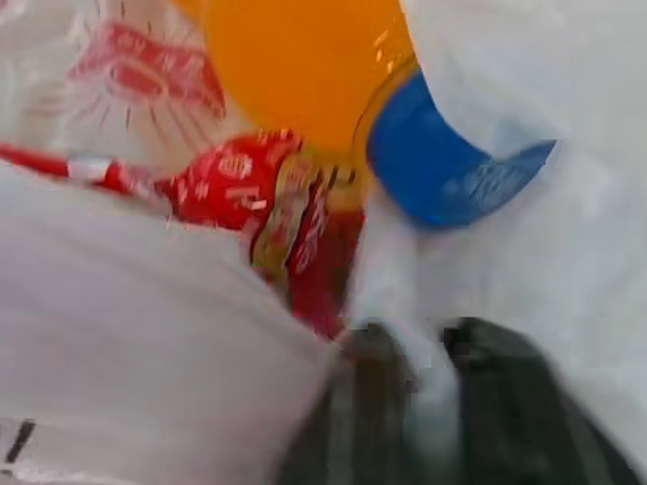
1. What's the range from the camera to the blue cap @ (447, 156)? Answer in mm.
~97 mm
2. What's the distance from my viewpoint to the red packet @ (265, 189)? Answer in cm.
~10 cm
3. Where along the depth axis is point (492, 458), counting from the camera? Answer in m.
~0.06 m
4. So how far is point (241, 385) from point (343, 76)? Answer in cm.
~5 cm
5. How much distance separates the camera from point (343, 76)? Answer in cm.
~10 cm
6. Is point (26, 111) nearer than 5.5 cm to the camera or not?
nope
